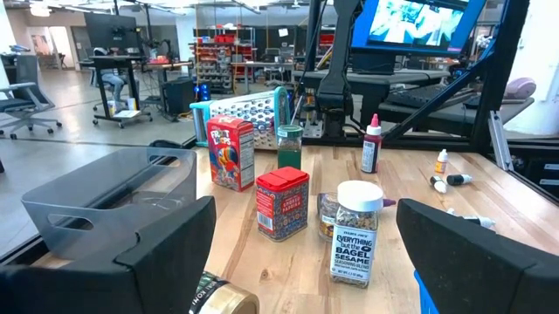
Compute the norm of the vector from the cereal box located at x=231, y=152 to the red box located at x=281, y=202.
around 0.178m
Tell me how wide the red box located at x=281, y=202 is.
around 0.074m
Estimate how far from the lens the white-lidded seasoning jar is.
around 0.303m
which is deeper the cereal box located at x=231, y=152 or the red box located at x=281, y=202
the cereal box
